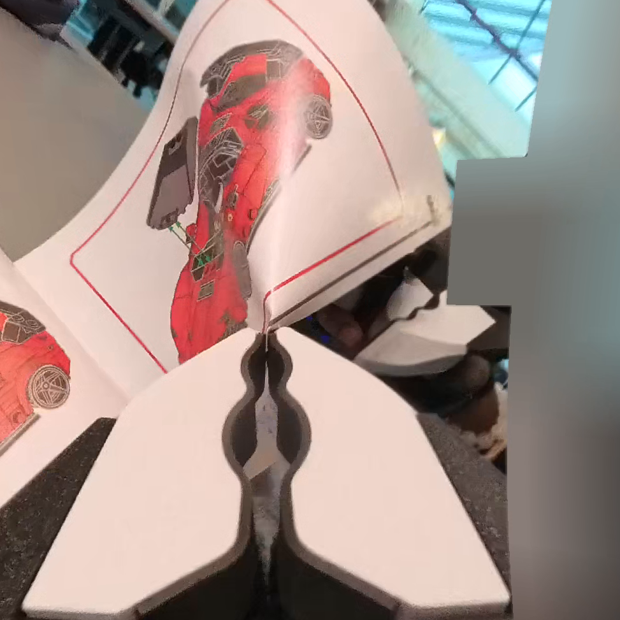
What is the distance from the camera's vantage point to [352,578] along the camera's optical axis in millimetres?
64

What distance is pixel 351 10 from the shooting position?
0.535ft

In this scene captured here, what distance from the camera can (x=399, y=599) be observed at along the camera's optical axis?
0.06 meters

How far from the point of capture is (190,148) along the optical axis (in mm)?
170

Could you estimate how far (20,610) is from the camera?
0.06m

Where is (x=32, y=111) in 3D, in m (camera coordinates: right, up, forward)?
(-0.227, 0.159, 0.421)

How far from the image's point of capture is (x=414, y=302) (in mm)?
270

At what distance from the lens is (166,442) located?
0.09 metres

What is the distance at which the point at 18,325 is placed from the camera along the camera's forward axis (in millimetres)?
154

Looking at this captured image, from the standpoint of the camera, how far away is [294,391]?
0.10 m

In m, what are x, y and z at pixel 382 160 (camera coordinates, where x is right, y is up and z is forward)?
(0.020, 0.043, 0.159)
